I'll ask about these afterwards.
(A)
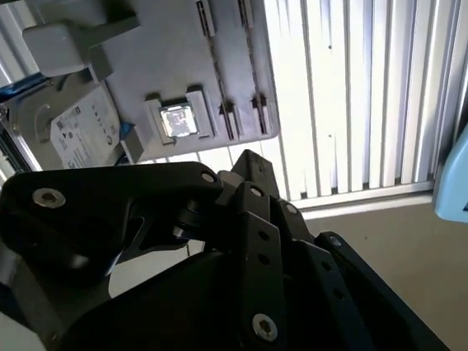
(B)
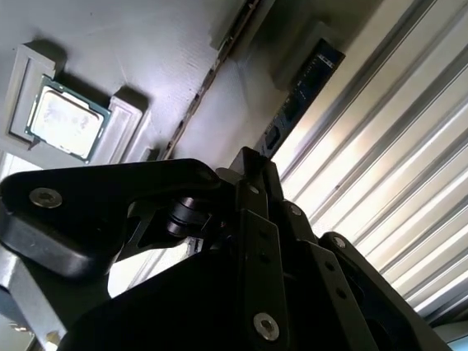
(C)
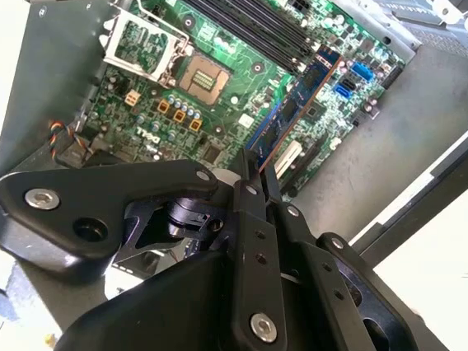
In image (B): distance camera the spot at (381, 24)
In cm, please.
Approximately 16.6cm.

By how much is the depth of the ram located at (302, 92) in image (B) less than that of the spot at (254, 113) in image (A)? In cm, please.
21.0cm.

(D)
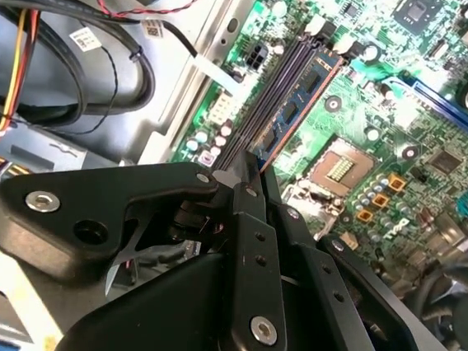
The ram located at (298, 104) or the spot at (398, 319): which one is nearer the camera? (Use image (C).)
The spot at (398, 319).

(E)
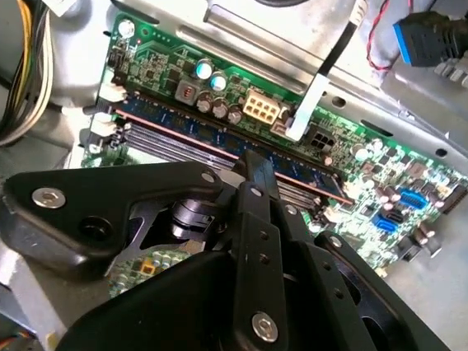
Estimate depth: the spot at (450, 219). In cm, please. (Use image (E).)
Approximately 22.9cm.

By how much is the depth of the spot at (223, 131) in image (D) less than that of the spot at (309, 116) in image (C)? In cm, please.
10.9cm.

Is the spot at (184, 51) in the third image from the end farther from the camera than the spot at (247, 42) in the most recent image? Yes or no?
Yes.

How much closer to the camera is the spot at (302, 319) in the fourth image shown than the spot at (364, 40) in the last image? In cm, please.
10.6cm.

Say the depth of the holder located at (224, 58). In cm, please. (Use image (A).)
Approximately 33.0cm.

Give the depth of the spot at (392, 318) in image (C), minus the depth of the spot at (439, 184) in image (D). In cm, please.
-17.1cm.

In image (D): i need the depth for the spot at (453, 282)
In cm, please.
Approximately 23.4cm.

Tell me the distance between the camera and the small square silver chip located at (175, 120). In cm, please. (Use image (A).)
Approximately 35.5cm.

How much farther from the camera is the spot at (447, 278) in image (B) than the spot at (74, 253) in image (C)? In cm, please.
19.2cm.

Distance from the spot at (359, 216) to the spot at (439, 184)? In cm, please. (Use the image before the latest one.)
Approximately 6.8cm.

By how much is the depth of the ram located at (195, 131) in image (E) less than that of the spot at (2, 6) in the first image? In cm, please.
15.2cm.

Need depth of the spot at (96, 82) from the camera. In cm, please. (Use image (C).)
Approximately 33.4cm.

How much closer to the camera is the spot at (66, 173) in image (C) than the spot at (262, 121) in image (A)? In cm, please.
26.0cm.

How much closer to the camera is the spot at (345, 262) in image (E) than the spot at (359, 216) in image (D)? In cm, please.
16.3cm.

